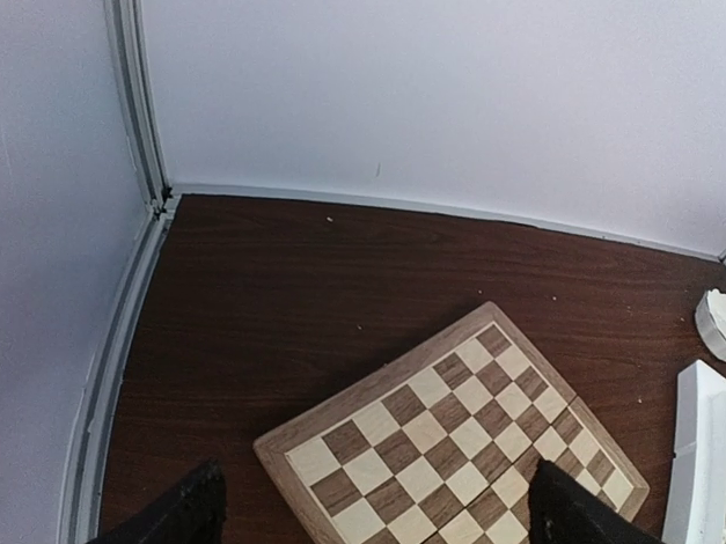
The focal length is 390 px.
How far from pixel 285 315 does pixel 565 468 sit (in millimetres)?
318

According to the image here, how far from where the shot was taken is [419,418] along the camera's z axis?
320mm

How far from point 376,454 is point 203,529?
23.9 cm

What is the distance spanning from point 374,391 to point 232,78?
36.5 cm

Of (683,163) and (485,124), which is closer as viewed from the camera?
(485,124)

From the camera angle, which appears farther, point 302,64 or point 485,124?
point 485,124

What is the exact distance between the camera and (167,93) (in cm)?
39.0

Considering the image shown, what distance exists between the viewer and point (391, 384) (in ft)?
1.105

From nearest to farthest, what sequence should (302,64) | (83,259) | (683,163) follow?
(83,259) → (302,64) → (683,163)

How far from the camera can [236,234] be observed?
452 mm

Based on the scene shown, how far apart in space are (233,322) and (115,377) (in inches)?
5.41

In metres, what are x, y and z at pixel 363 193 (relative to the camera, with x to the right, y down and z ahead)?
(0.000, -0.108, 0.533)

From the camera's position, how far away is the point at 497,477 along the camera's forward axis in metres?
0.292

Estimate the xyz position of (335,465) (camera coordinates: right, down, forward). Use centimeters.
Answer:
(-2.3, 15.4, 28.4)

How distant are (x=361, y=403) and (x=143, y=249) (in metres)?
0.332

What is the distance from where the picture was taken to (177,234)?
0.439 meters

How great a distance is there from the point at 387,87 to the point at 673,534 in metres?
0.600

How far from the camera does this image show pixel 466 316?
399 millimetres

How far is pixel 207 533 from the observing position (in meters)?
0.078

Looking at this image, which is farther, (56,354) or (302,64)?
(302,64)

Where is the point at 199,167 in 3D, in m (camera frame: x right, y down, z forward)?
(-0.219, -0.141, 0.481)

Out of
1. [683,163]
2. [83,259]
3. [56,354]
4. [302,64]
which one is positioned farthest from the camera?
[683,163]

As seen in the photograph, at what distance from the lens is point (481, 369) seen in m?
0.359
